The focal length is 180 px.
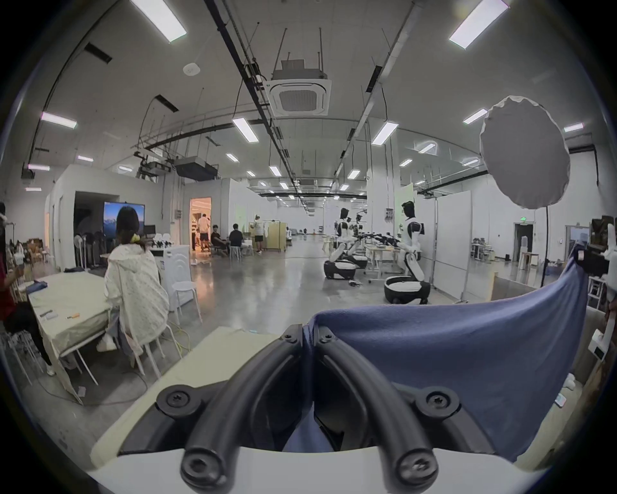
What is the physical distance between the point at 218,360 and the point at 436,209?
3948mm

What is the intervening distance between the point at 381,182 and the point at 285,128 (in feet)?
14.193

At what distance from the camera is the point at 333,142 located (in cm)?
689.4

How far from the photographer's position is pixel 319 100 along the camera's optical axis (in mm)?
2456

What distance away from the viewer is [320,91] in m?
2.200

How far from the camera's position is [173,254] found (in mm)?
2009

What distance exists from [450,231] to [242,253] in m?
6.728

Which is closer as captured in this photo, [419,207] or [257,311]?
[257,311]

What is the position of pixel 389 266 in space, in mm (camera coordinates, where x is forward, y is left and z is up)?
(5130, -2426, -570)

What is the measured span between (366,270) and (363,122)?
13.994 ft

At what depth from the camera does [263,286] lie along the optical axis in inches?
139.68

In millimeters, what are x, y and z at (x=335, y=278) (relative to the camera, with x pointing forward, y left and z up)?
(4113, -598, -707)

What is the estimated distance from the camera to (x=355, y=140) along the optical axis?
20.389 feet

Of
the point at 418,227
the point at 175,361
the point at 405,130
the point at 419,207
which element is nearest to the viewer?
the point at 175,361

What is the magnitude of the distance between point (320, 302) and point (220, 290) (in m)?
1.860

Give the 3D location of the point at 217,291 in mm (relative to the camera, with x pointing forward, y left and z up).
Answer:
(3107, 1732, -819)

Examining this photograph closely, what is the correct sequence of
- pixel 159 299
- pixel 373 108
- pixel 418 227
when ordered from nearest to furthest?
pixel 159 299, pixel 418 227, pixel 373 108

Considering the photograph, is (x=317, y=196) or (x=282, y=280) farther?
(x=317, y=196)

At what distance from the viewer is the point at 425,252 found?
11.338 feet

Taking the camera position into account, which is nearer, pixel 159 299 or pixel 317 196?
pixel 159 299

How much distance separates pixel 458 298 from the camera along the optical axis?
7.492 ft

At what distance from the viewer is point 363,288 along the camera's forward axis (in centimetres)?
337.9

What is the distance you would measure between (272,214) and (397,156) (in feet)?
18.919
